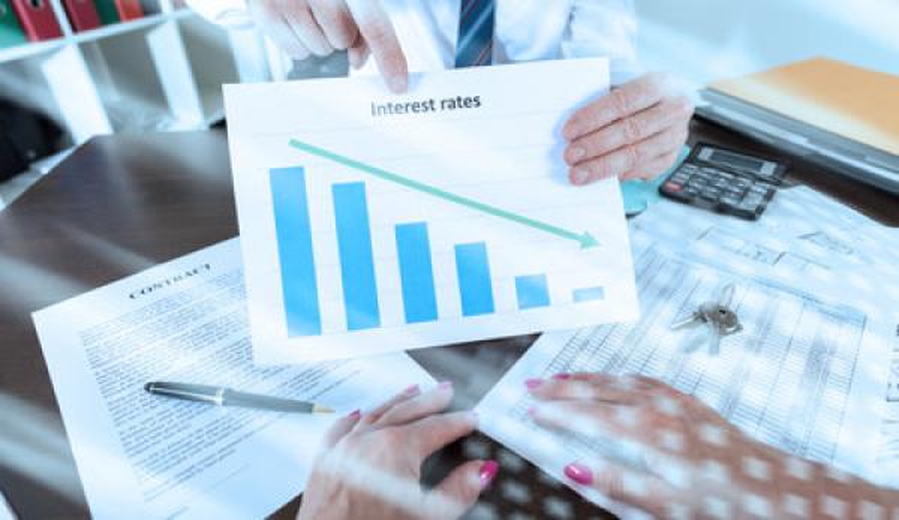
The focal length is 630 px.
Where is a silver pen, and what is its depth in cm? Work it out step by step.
Position in the image: (232, 397)
Edge pixels: (144, 385), (333, 411)
Size in the image = sqrt((333 - 144)^2 + (411 - 385)^2) = 191 px
Physical size: about 12.7 cm
Depth = focal length * physical size / size in the image = 630 * 12.7 / 191 = 41.9 cm
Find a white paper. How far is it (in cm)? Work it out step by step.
Position in the image: (444, 161)
Edge pixels: (237, 203), (621, 203)
Size in the image = 621 - 237 = 384 px
Physical size: about 29.0 cm
Depth = focal length * physical size / size in the image = 630 * 29.0 / 384 = 47.6 cm
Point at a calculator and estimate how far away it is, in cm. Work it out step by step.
Position in the image: (725, 182)
Edge pixels: (666, 180), (781, 183)
Size in the image = sqrt((781 - 666)^2 + (183 - 180)^2) = 115 px
Physical size: about 11.7 cm
Depth = focal length * physical size / size in the image = 630 * 11.7 / 115 = 64.1 cm
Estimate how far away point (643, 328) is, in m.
0.472
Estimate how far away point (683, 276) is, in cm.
52.0
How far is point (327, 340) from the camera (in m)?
0.460
